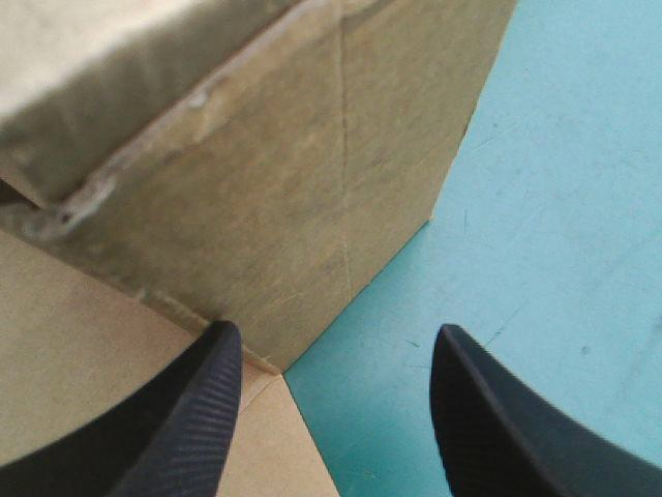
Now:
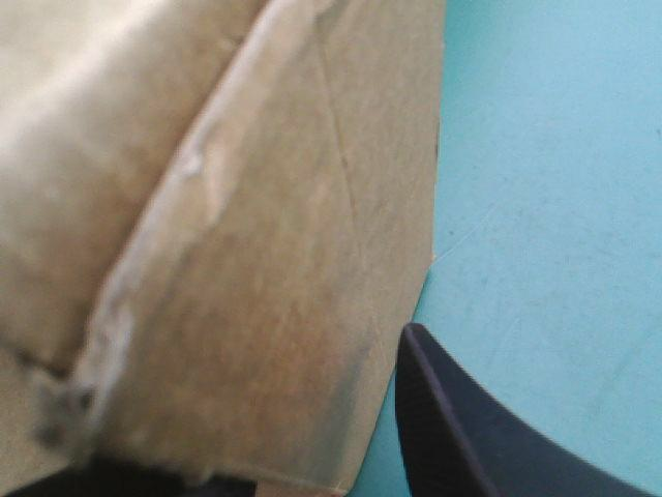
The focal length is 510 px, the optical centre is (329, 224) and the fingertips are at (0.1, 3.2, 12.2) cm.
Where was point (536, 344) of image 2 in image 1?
[552, 229]
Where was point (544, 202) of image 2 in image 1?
[585, 112]
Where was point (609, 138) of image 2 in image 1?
[655, 65]
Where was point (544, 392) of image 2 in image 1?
[553, 269]
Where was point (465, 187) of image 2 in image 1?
[514, 87]
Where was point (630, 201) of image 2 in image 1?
[661, 124]
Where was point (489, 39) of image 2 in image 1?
out of view
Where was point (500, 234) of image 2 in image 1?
[539, 133]
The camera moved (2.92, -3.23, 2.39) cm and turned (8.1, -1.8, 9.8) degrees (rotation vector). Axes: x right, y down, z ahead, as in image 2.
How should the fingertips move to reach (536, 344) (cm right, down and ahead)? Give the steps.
Match in image 1: (552, 229)
Lens distortion: small
With the camera's turn undone = (552, 229) rotated by (-8.1, 1.8, -9.8) degrees = (577, 261)
Shift in y = 261 - 344 = -83 px
Pixels from centre = 261 - 224 = 37 px
Depth = (focal length * move down - pixels from centre * move ahead) / shift = (510 * (-3.23) - 37 * 2.39) / (-83) = (-1647.3 - 88.43) / (-83) = -1735.73 / (-83) = 20.9 cm
Right of the camera = (x - centre x) * depth / focal length = (536 - 329) * 20.9 / 510 = 8.5 cm
Down from the camera = (y - centre y) * depth / focal length = (344 - 224) * 20.9 / 510 = 4.9 cm
From the fingertips = (right, down, depth) - fingertips = (8.5, 4.9, 20.9) - (0.1, 3.2, 12.2) = (8.4, 1.7, 8.7) cm
Between the fingers? no
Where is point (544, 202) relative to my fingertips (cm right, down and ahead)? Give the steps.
Match in image 1: (585, 112)
Lens distortion: small
With the camera's turn undone = (585, 112) rotated by (-8.1, 1.8, -9.8) degrees = (582, 142)
Shift in y = 142 - 202 = -60 px
Pixels from centre = 142 - 224 = -82 px
Depth = (focal length * move down - pixels from centre * move ahead) / shift = (510 * (-3.23) - (-82) * 2.39) / (-60) = (-1647.3 - (-195.98)) / (-60) = -1451.32 / (-60) = 24.2 cm
Right of the camera = (x - centre x) * depth / focal length = (544 - 329) * 24.2 / 510 = 10.2 cm
Down from the camera = (y - centre y) * depth / focal length = (202 - 224) * 24.2 / 510 = -1.0 cm
From the fingertips = (right, down, depth) - fingertips = (10.2, -1.0, 24.2) - (0.1, 3.2, 12.2) = (10.1, -4.2, 12.0) cm
Between the fingers? no
